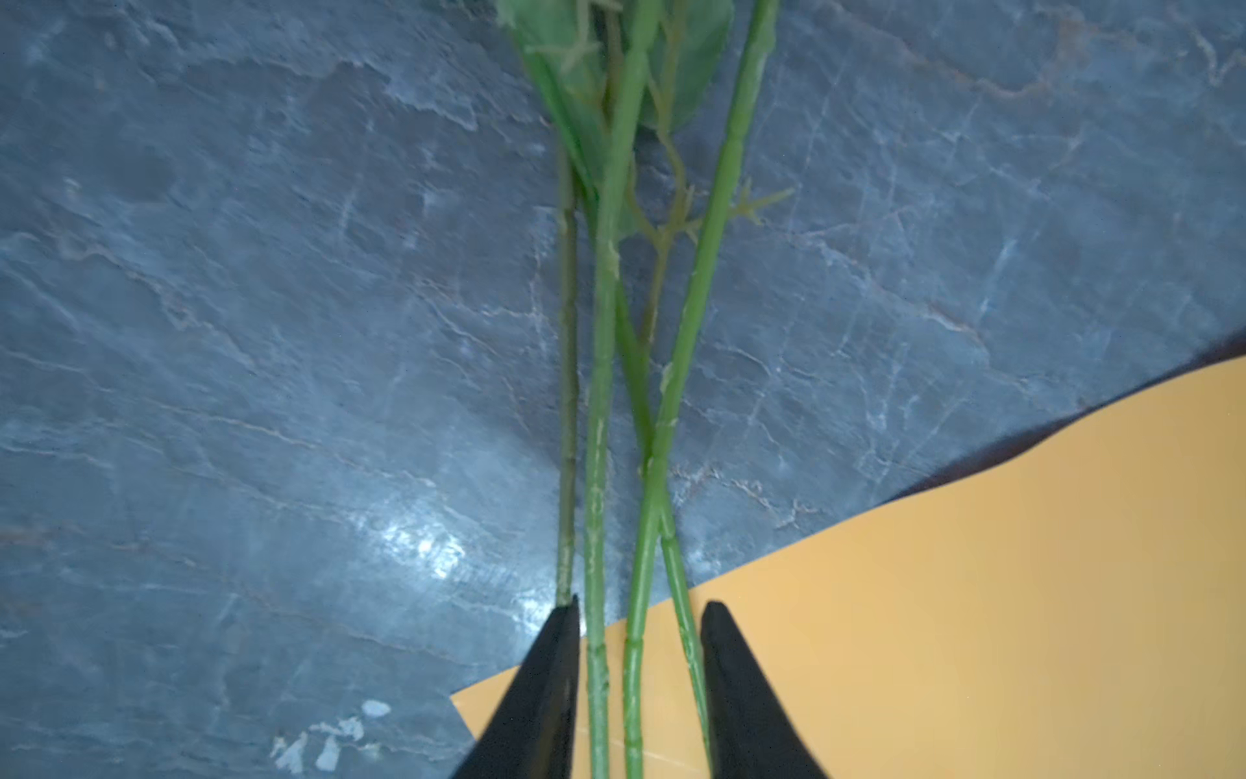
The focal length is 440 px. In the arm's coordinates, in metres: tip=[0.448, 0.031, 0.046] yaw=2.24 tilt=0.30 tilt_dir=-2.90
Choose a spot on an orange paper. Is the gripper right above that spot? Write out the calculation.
Orange paper: at (1010, 626)
Going straight down, the gripper lands at: (610, 546)
Offset right in the picture: about 0.136 m
Offset up in the picture: about -0.038 m
Picture right, in the arm's axes = (cos(yaw), sin(yaw)) = (cos(2.24), sin(2.24)) = (-0.620, 0.784)
Picture up, in the arm's axes = (-sin(yaw), cos(yaw)) = (-0.784, -0.620)
Move = offset right * picture right + offset up * picture up = 0.136 * (-0.620, 0.784) + (-0.038) * (-0.784, -0.620) = (-0.055, 0.130) m
Target = tip + move = (0.448, 0.031) + (-0.055, 0.130) = (0.393, 0.161) m
Length of the move = sqrt((-0.055)^2 + 0.130^2) = 0.141 m
Lined up (within 0.02 m)? 0.141 >= 0.02, so no
